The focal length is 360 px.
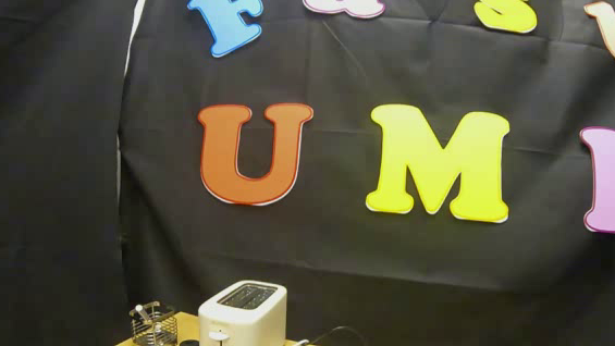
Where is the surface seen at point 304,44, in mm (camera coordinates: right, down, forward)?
(-4, -383, 850)

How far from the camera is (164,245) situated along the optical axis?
86.7 cm

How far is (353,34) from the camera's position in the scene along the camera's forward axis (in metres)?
0.826

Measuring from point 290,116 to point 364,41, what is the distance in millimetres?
291

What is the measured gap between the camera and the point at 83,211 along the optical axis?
763mm

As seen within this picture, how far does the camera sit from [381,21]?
816mm

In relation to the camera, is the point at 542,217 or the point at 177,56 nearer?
the point at 542,217

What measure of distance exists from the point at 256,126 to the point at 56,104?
20.59 inches

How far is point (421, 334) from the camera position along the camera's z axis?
0.706 metres

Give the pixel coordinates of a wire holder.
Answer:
[154, 328]

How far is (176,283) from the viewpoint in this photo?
0.853 meters

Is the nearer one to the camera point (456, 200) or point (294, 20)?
point (456, 200)

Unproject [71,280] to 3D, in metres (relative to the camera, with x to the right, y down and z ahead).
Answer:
(-0.613, 0.285, 0.709)

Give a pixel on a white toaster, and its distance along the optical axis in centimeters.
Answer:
(242, 329), 49.7 centimeters

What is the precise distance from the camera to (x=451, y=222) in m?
0.731

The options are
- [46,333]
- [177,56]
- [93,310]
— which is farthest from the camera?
[177,56]

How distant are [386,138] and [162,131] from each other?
0.582 meters

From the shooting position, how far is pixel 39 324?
604mm

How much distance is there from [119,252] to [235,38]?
2.456 feet
